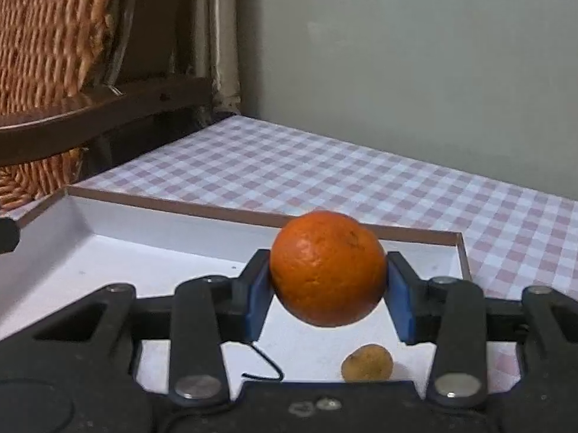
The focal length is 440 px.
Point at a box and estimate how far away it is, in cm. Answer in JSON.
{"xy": [151, 258], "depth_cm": 32.4}
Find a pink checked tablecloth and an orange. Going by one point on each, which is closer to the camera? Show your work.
Pink checked tablecloth: pixel (548, 228), depth ≈ 37.7 cm
Orange: pixel (329, 268), depth ≈ 11.4 cm
Depths: 11.4 < 37.7
Closer to the camera: orange
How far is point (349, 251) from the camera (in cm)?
11.7
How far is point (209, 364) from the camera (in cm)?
6.2
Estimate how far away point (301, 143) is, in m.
0.57
